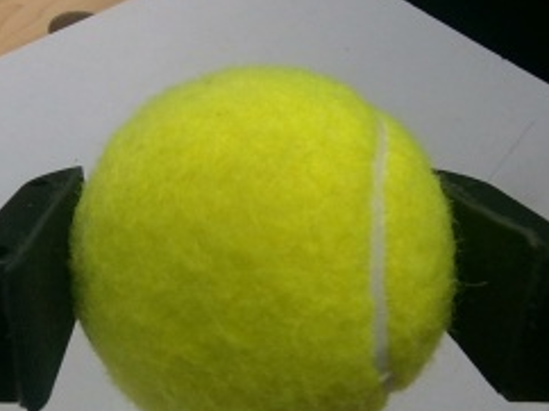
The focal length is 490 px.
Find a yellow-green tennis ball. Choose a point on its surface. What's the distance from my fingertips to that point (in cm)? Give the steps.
Where the fingertips would meet: at (241, 223), depth ≈ 10.8 cm
Yellow-green tennis ball: at (264, 239), depth ≈ 7.1 cm
Forward = object depth - fingertip depth = 7.1 - 10.8 = -3.7 cm
Right of the fingertips ≈ 0.2 cm
Down from the fingertips ≈ 0.4 cm
Distance = √(forward² + right² + down²) = √((-3.7)² + 0.2² + 0.4²) = 3.7 cm
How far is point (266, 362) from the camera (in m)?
0.07
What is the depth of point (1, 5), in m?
0.40
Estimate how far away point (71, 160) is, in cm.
29.2
